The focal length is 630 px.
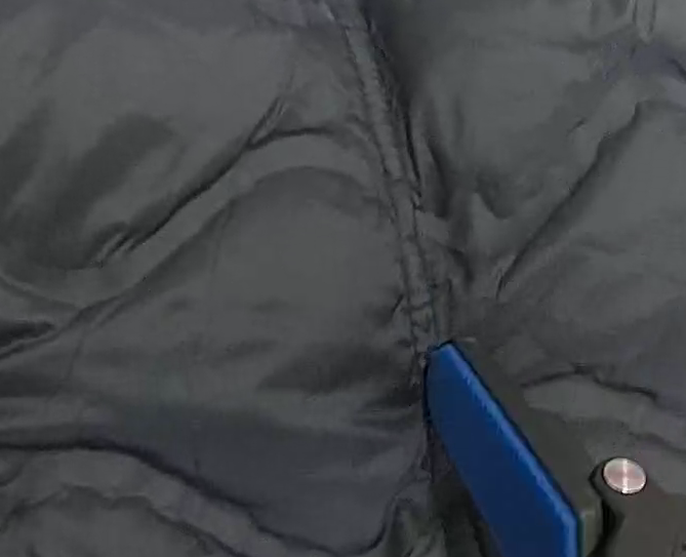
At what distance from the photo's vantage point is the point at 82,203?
99 mm

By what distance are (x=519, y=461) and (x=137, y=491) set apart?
0.193 ft

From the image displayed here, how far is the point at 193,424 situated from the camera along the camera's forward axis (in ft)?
0.326

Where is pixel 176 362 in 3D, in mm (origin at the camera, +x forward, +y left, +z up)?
(101, 27, -14)

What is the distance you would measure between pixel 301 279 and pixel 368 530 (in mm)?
45

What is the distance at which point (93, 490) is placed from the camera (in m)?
0.093

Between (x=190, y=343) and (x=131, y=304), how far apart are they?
0.012m

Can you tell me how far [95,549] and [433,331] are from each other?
7.0cm

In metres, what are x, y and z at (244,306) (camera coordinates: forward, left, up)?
(0.105, 0.016, -0.005)

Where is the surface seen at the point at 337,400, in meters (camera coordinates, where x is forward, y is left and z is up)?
(0.108, 0.000, -0.021)

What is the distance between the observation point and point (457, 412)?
0.337ft

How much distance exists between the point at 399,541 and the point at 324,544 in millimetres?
13

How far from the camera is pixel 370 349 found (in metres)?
0.112

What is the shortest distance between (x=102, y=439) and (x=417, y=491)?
0.055 meters

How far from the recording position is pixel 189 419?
99mm

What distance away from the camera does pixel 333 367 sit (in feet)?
0.356

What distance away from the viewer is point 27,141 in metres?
0.096

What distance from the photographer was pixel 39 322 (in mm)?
96
